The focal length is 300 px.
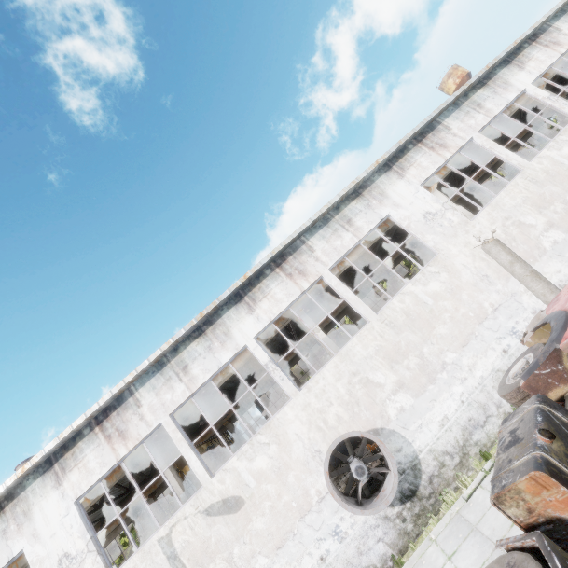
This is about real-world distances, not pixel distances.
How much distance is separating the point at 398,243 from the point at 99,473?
28125mm

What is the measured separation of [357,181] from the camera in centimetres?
1307

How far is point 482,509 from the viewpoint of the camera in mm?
8029

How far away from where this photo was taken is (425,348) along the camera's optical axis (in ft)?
35.8

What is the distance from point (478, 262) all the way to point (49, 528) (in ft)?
59.3

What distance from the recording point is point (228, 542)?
9542 millimetres

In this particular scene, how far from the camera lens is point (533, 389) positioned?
4954mm

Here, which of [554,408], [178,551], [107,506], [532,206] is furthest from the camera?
[107,506]

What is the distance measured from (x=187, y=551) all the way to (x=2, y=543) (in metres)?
6.46

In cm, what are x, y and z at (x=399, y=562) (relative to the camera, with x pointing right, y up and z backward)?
(326, -788, -862)

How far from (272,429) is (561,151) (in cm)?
1684

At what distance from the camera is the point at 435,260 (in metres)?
12.0

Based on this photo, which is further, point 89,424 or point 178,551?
point 89,424

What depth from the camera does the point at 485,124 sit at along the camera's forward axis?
14.0m

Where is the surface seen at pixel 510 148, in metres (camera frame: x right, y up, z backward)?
(23.73, 14.20, -31.31)

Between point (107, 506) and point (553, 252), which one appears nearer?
point (553, 252)

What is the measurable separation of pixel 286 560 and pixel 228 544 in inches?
74.0

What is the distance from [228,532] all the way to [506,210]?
15802mm

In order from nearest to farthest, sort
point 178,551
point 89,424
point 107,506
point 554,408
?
point 554,408 < point 178,551 < point 89,424 < point 107,506

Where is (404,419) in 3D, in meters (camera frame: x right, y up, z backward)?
(4.07, -4.57, -10.24)

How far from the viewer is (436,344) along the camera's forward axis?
1093cm

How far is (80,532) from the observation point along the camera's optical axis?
9986mm

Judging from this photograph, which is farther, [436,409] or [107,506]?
[107,506]
